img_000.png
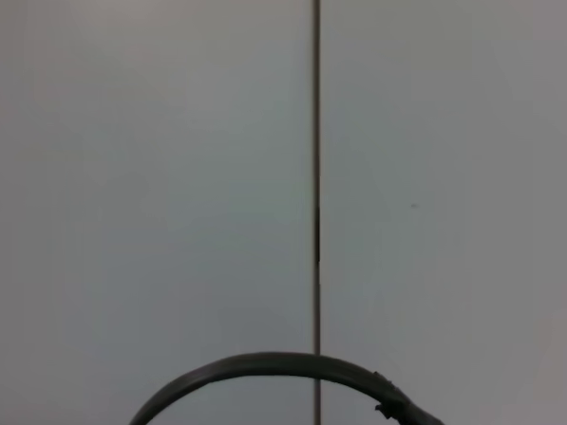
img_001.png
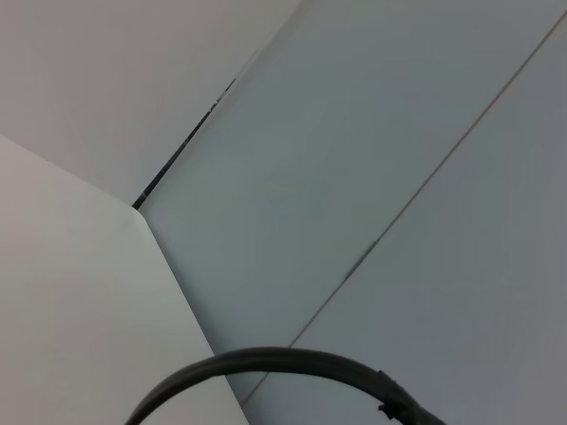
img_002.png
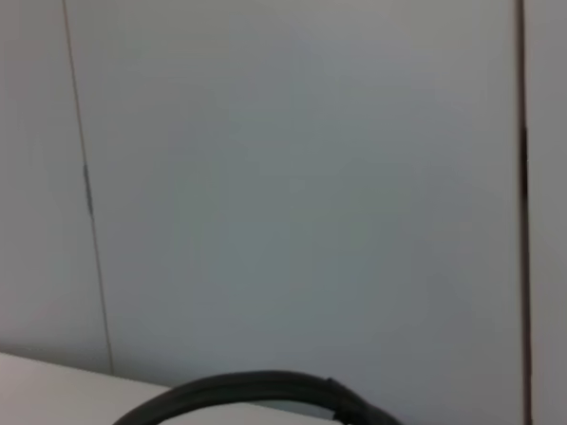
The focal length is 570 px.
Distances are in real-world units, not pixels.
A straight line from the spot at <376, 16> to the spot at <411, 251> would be 163 millimeters long.
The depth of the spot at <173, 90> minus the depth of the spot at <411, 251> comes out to 70 millimeters.
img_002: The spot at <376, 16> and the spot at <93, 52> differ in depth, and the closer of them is the spot at <376, 16>.
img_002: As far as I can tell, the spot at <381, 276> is 422 millimeters from the camera.
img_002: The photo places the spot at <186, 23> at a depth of 456 millimeters.
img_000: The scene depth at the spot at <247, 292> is 487 millimeters.
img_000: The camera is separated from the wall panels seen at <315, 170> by 473 millimeters.
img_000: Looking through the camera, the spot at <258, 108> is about 481 millimeters away.
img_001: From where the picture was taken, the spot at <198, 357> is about 581 millimeters away.
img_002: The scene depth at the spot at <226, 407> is 483 millimeters.
